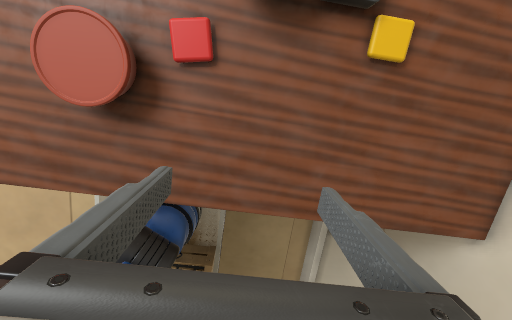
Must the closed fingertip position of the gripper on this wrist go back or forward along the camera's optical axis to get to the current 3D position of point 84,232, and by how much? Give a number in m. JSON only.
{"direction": "back", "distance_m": 0.108}

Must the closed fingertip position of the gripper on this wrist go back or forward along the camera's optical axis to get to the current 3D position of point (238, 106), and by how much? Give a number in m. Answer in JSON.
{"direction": "forward", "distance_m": 0.179}

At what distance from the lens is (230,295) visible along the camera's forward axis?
0.065 metres

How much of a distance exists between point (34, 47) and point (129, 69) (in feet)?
0.389

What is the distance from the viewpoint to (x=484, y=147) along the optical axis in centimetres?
42.0

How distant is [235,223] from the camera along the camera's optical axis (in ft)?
4.358

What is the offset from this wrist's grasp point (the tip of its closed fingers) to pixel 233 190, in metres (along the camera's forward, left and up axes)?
(0.216, 0.033, -0.028)

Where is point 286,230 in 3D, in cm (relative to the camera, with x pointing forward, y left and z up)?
(135.2, -17.4, -40.1)

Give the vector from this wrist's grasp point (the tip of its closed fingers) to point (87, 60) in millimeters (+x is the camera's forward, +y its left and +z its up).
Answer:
(110, 217, 158)

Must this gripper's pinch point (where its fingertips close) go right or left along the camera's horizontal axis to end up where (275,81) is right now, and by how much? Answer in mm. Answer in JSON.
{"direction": "right", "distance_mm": 39}

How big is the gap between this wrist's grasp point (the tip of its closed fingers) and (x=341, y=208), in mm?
79

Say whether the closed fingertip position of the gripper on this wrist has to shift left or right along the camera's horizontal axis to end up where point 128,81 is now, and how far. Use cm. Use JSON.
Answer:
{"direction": "left", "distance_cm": 17.8}

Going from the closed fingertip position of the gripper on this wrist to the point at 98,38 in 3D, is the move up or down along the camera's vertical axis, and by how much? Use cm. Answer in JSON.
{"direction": "up", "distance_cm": 18.5}

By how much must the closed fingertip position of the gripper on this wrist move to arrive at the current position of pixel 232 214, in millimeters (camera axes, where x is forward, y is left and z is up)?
(1107, 122, -275)

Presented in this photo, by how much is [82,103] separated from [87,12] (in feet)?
0.377

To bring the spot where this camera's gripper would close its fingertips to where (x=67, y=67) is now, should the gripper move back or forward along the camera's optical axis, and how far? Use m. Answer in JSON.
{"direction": "forward", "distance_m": 0.111}

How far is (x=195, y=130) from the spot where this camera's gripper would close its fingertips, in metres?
0.221

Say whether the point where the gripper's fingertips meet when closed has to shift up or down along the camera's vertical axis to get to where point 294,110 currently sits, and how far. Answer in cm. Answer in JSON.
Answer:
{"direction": "up", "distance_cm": 10.8}

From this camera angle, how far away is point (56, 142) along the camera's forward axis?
1.278 feet

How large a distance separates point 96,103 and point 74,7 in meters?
0.118
